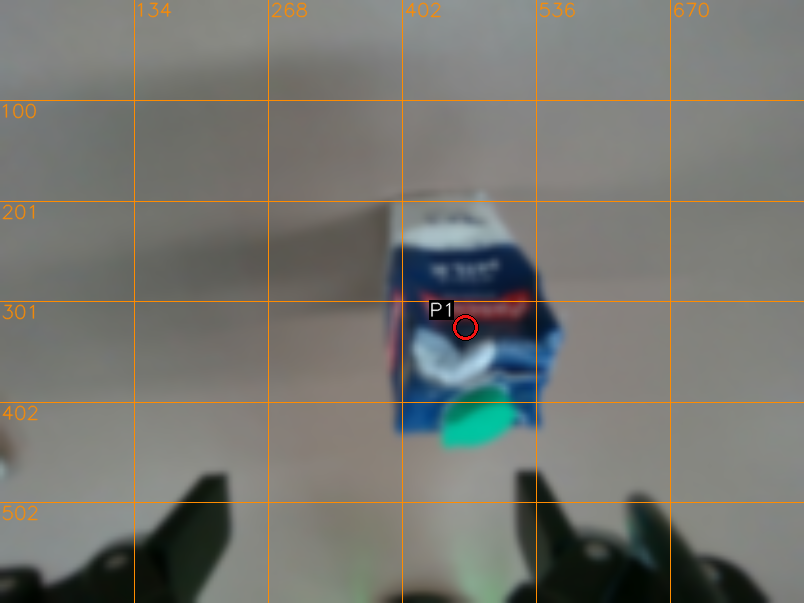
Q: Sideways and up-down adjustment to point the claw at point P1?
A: The alignment correction needed for point P1 in the gripper's own frame is 3.6 centimeters right and 4.5 centimeters up.
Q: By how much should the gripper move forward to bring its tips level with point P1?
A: The approach depth from the fingertips to point P1 is about 4.5 centimeters.
